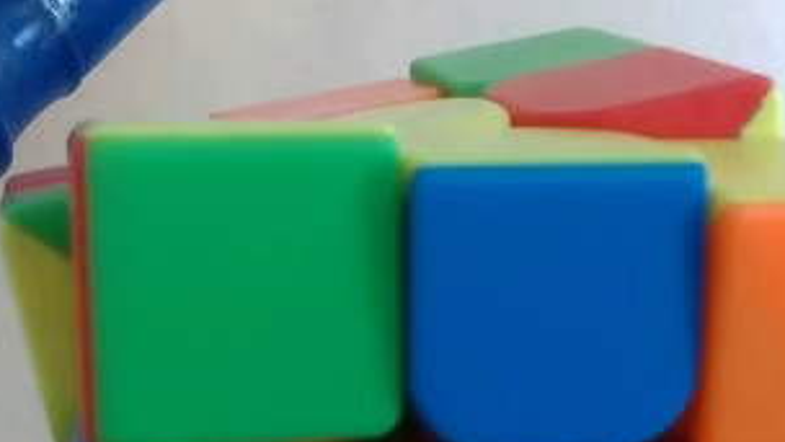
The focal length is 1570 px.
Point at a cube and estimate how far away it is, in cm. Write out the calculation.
Position in the image: (238, 257)
Endpoints: (81, 291), (401, 277)
Size in pixels = √((401 - 81)² + (291 - 277)²) = 320 px
Real size ≈ 1.6 cm
Depth = focal length · real size / size in pixels = 1570 · 1.6 / 320 = 7.8 cm
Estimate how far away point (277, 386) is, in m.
0.082
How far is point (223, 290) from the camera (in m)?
0.080
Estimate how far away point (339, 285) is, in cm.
8.1
